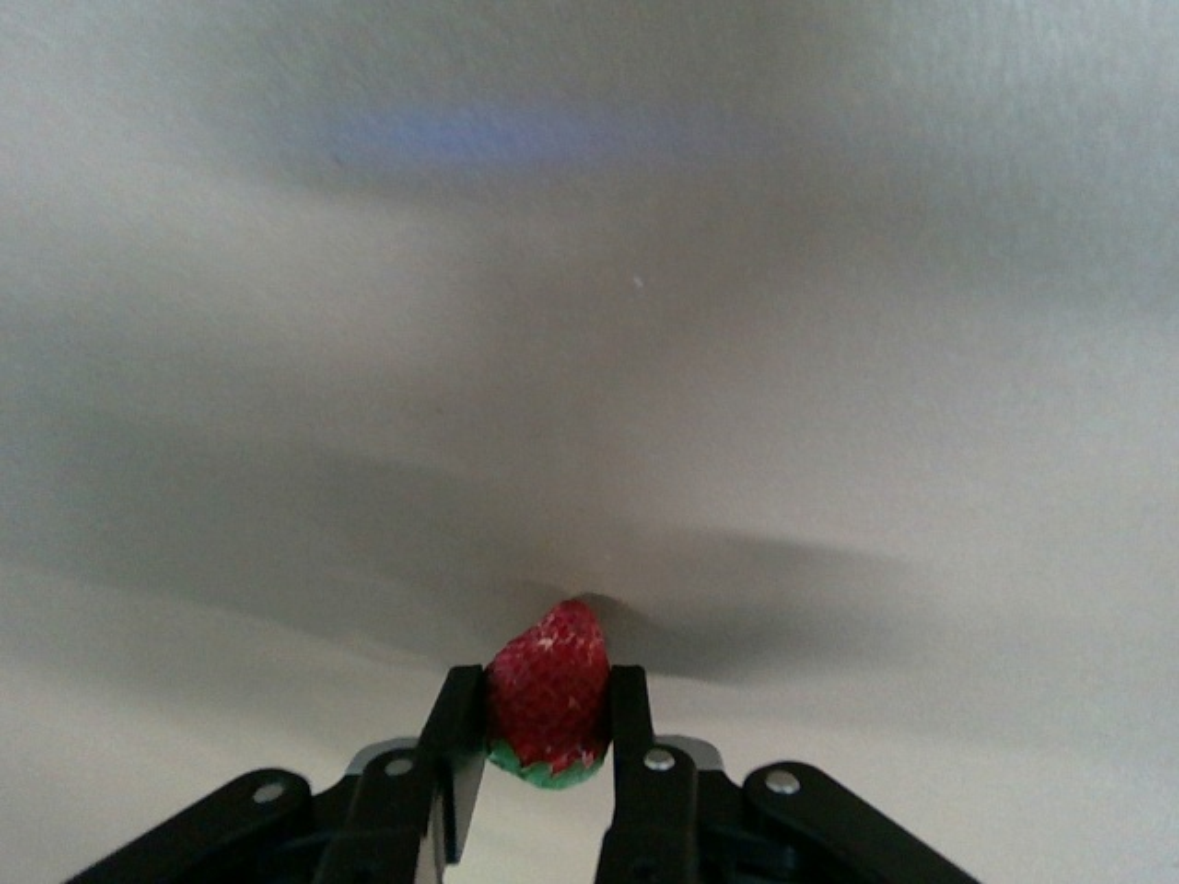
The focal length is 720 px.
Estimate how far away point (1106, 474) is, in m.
0.118
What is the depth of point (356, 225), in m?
0.120
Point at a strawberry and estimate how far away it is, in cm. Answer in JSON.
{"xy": [549, 673], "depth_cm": 14.2}
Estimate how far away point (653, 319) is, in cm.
11.9
